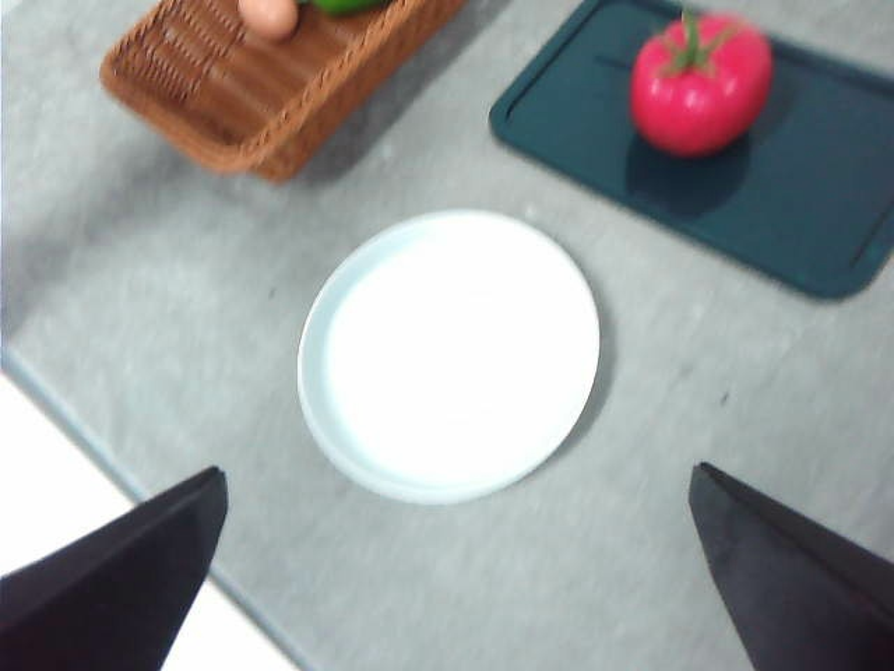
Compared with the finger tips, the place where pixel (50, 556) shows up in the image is lower.
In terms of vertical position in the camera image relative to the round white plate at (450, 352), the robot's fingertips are further down.
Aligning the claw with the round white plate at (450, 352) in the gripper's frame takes 0.5 centimeters to the left and 8.1 centimeters down.
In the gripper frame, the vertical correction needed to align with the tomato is 7.5 centimeters up.
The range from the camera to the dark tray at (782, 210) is 38.0 centimeters.
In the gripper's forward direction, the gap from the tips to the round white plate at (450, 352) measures 25.8 centimeters.
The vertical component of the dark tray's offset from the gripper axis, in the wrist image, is 0.4 centimeters up.
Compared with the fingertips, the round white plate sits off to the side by 0.5 centimeters to the left.
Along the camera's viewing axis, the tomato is 35.6 centimeters out.
